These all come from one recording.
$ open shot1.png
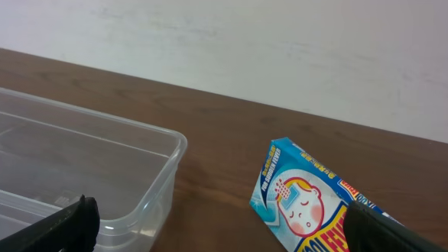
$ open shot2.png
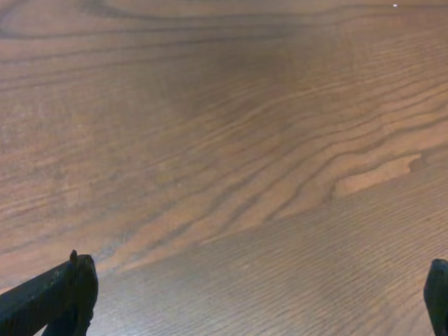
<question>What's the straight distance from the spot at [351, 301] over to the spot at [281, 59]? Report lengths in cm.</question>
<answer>27.0 centimetres</answer>
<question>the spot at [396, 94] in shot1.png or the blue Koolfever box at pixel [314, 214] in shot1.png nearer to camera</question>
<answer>the blue Koolfever box at pixel [314, 214] in shot1.png</answer>
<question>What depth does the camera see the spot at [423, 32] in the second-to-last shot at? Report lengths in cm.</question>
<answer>48.6 centimetres</answer>
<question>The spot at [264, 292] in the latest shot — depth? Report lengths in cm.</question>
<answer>32.1 centimetres</answer>
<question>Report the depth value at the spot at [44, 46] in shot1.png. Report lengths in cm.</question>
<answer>65.9 centimetres</answer>
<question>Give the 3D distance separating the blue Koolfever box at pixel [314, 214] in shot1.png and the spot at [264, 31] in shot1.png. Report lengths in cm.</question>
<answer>41.2 centimetres</answer>
